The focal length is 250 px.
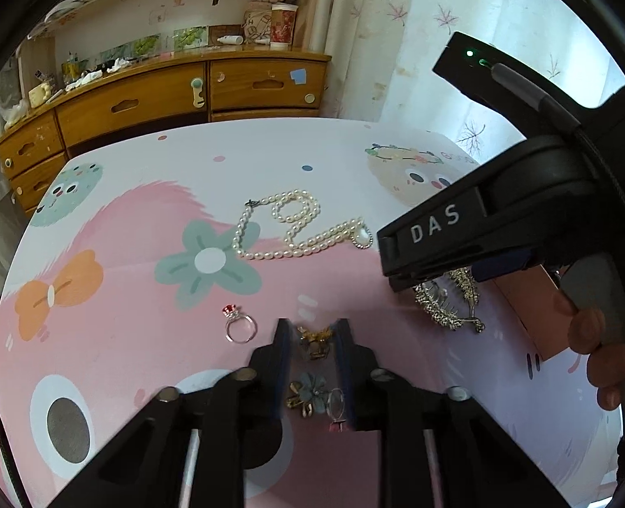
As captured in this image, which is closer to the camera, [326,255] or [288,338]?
[288,338]

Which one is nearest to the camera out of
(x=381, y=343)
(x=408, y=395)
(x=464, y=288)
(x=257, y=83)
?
(x=408, y=395)

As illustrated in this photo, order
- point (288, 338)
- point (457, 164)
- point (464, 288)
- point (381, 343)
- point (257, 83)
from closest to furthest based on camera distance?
point (288, 338)
point (381, 343)
point (464, 288)
point (457, 164)
point (257, 83)

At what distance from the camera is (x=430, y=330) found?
14.5 cm

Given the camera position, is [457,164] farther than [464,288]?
Yes

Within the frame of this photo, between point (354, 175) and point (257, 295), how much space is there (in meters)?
0.161

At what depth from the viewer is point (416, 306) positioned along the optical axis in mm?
155

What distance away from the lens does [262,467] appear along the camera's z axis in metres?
0.085

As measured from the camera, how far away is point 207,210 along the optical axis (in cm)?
18.4

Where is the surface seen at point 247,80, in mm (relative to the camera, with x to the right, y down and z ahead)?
(-175, -479, 559)

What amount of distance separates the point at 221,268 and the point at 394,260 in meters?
0.105

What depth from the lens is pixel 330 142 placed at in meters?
0.288

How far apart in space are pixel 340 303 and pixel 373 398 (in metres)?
0.082

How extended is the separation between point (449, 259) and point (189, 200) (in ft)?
0.619

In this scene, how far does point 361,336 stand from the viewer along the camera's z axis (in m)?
0.137

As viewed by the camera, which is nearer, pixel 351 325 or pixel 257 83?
pixel 351 325

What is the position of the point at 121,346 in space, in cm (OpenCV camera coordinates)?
(-10.9, 5.2, 10.7)

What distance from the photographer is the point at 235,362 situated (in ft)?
0.384

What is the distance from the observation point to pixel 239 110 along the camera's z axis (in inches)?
24.64

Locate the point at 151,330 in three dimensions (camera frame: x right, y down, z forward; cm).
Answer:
(-9.1, 4.3, 11.8)

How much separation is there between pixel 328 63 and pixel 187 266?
28.56 inches

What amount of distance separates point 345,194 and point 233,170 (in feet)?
0.349

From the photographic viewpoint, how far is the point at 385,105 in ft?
1.460
